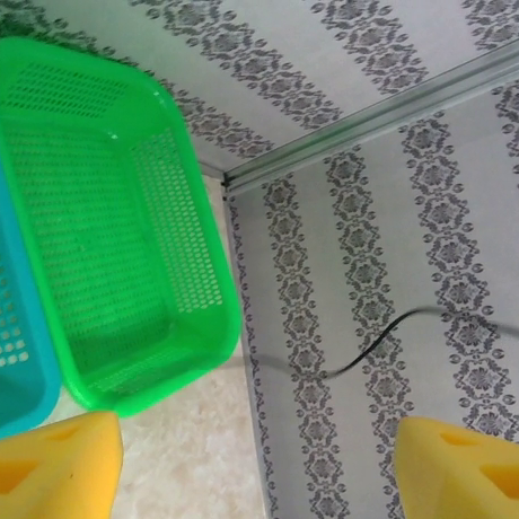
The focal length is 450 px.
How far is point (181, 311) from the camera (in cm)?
61.5
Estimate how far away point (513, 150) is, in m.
0.60
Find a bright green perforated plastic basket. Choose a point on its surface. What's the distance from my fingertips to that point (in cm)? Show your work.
Where the fingertips would meet: at (259, 436), depth ≈ 9.4 cm
Bright green perforated plastic basket: at (123, 245), depth ≈ 57.9 cm
Ahead = object depth − fingertip depth = 57.9 − 9.4 = 48.5 cm
Right of the fingertips ≈ -17.3 cm
Down from the fingertips ≈ -7.2 cm
Straight-line distance = √(ahead² + right² + down²) = √(48.5² + (-17.3)² + (-7.2)²) = 52.0 cm
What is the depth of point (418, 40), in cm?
55.9
